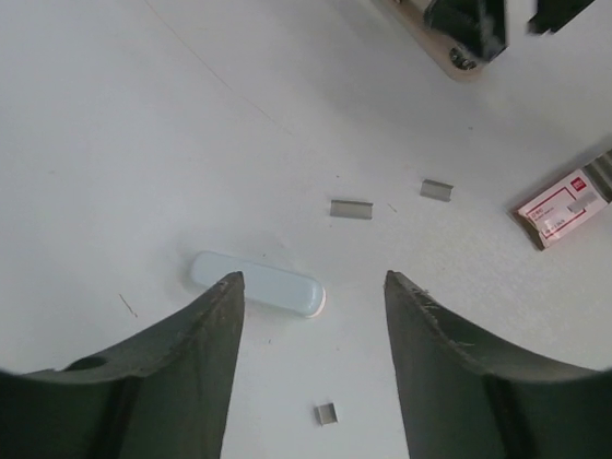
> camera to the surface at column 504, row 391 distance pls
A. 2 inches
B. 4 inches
A. 2 inches
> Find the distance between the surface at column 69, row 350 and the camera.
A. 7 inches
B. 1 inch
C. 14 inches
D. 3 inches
C. 14 inches
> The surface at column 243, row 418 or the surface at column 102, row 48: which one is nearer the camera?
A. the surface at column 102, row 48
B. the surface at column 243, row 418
B. the surface at column 243, row 418
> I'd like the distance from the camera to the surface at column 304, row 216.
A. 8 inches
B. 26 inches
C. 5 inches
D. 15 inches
D. 15 inches
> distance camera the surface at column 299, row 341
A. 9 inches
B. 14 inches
B. 14 inches
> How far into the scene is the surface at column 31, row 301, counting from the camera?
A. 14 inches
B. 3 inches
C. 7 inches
A. 14 inches
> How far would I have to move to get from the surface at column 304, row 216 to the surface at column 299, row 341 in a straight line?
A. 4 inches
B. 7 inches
A. 4 inches
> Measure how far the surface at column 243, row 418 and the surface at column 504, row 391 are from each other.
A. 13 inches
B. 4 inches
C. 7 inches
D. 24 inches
A. 13 inches
